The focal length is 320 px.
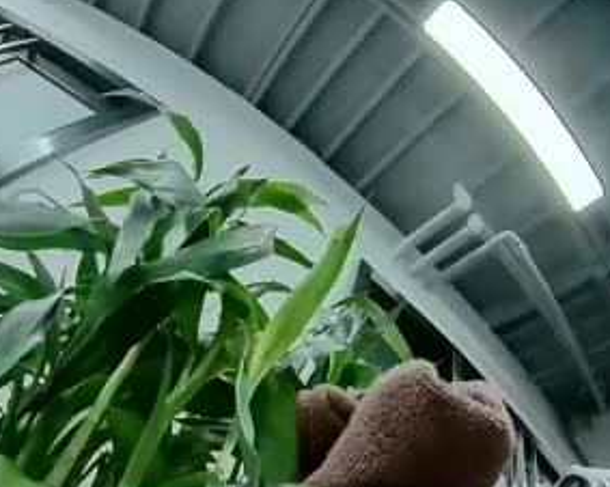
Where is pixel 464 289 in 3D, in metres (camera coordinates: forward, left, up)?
(2.234, -1.139, -0.291)

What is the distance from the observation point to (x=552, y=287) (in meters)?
2.001

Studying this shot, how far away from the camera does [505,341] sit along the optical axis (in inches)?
89.84

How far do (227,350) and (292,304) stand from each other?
0.071 m

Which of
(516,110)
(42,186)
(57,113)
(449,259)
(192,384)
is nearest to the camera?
(192,384)

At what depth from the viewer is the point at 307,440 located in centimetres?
11.4

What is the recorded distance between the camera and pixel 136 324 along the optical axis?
0.609 ft

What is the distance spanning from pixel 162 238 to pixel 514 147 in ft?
6.747

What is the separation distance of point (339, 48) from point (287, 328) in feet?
6.264

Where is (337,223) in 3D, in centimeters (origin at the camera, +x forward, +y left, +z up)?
(168.4, -16.3, 10.5)

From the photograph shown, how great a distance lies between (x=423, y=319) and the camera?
5.111ft

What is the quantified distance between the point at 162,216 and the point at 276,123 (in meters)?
1.974

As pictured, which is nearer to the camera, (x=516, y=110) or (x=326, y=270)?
(x=326, y=270)

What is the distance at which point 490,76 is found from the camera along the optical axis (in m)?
1.421

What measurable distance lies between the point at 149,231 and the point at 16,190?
2.984 feet

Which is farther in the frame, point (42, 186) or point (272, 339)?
point (42, 186)

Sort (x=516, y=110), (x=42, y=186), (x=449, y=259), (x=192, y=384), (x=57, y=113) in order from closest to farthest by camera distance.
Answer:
(x=192, y=384)
(x=42, y=186)
(x=57, y=113)
(x=516, y=110)
(x=449, y=259)

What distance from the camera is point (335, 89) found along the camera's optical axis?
189.6 cm

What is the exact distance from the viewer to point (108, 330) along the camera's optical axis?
17.2 centimetres

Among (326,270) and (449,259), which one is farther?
(449,259)

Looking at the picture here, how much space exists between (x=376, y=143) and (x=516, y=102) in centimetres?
79.5

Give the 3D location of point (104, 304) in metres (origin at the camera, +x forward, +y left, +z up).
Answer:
(0.169, 0.119, -0.032)

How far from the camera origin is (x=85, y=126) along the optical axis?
3.497 feet
